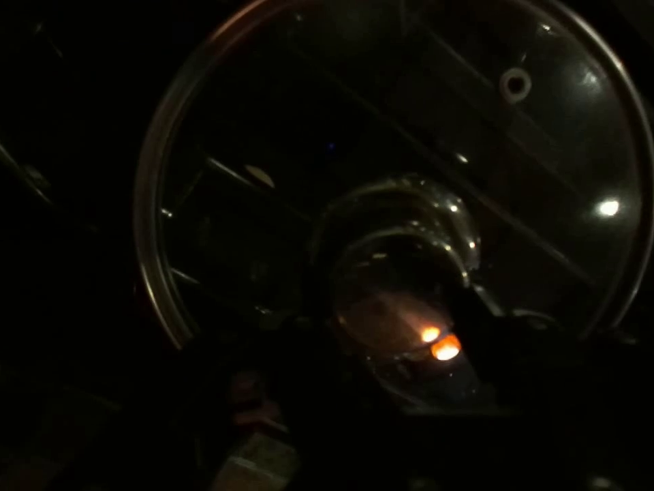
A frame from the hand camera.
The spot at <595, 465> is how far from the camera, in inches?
~2.9 in

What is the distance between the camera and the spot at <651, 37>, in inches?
~8.7 in

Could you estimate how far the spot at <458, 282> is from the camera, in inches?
~6.1 in

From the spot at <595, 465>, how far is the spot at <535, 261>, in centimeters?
~16.5 cm

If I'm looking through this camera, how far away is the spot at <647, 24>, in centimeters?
~21.8 cm

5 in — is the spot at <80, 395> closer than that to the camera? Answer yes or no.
No

